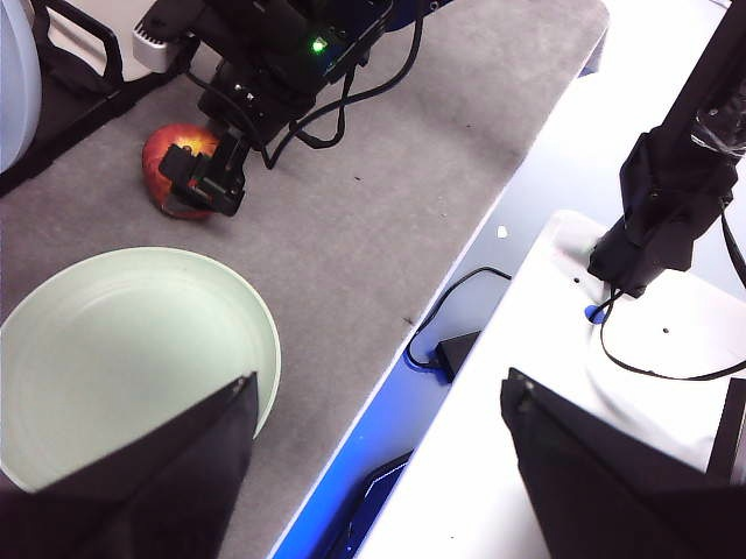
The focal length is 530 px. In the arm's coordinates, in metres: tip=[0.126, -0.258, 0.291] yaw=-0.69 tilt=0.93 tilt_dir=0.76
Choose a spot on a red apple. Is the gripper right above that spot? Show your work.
Red apple: at (201, 140)
Where the gripper would land: (320, 535)
Gap right in the image ~ -0.119 m
Gap up in the image ~ 0.288 m
Image right, in the arm's axes = (cos(yaw), sin(yaw)) = (cos(-0.69), sin(-0.69)) = (0.771, -0.637)
Image up, in the arm's axes = (-sin(yaw), cos(yaw)) = (0.637, 0.771)
Move = gap right * image right + gap up * image up = -0.119 * (0.771, -0.637) + 0.288 * (0.637, 0.771) = (0.092, 0.298) m
Target = tip + move = (0.126, -0.258) + (0.092, 0.298) = (0.218, 0.040) m
Length of the move = sqrt(0.092**2 + 0.298**2) = 0.312 m
Lined up (within 0.02 m)? 0.312 >= 0.02, so no
